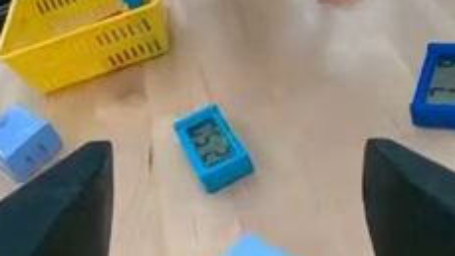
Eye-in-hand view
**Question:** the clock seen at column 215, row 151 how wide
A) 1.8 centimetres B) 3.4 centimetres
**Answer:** B

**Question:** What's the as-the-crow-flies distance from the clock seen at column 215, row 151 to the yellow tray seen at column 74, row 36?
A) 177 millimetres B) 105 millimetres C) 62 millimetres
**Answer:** A

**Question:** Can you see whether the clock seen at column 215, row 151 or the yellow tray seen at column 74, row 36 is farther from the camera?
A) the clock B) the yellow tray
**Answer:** B

